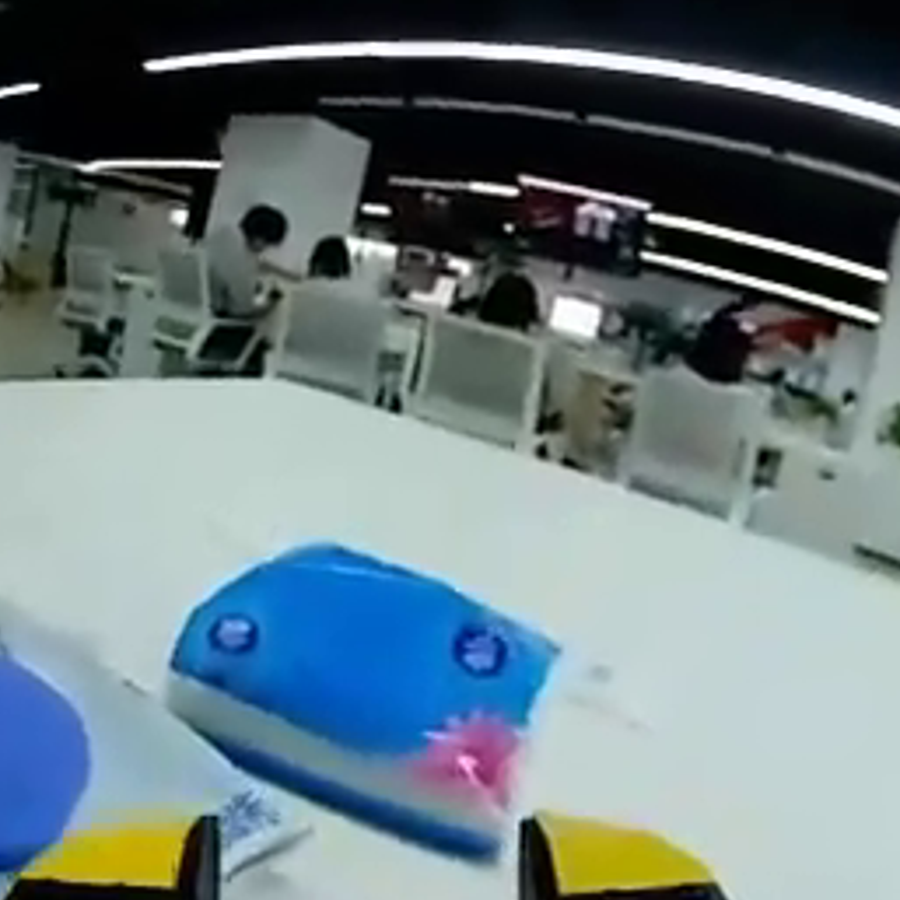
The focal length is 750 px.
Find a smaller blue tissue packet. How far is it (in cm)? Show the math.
Location: (351, 681)
Edge pixels: (195, 615), (522, 751)
Span in the image = sqrt((522 - 195)^2 + (751 - 615)^2) = 354 px
True span: about 12.5 cm
Distance = focal length * true span / span in the image = 750 * 12.5 / 354 = 26.5 cm
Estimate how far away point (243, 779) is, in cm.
21.2
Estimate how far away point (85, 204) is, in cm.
455.4
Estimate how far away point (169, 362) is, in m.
3.439
